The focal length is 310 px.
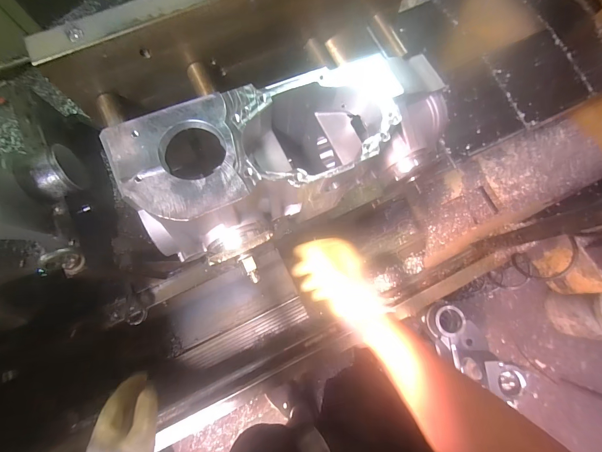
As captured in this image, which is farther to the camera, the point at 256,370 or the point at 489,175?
the point at 489,175

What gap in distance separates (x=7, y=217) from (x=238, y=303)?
66.2 centimetres

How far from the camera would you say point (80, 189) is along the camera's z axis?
0.480m

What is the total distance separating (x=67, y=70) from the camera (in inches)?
13.13

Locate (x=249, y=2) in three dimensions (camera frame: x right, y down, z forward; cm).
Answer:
(-5.9, -25.9, 35.5)

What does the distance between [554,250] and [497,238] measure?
0.712 ft

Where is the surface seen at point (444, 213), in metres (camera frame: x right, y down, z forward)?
(0.642, -0.056, 1.375)

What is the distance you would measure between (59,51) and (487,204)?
1.657m

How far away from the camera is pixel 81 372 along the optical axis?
3.642ft

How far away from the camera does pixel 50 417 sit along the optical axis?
1.077 m

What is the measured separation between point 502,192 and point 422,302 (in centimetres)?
86.9

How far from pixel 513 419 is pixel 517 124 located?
95.1 cm

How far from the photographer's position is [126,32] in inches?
12.76

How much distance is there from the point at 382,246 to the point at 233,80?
2.546 ft

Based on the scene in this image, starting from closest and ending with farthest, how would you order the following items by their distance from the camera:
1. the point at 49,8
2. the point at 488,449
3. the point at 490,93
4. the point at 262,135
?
the point at 488,449 → the point at 262,135 → the point at 490,93 → the point at 49,8

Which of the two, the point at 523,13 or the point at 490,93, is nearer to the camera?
the point at 490,93

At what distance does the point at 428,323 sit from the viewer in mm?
1089

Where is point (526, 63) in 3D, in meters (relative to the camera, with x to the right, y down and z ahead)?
(0.758, -0.547, 1.032)

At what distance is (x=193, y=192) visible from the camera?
0.337 metres

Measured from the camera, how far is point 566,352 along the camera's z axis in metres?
1.597

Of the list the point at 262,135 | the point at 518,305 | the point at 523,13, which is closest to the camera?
the point at 262,135

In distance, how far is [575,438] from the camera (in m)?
1.580

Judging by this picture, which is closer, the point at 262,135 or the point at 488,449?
the point at 488,449
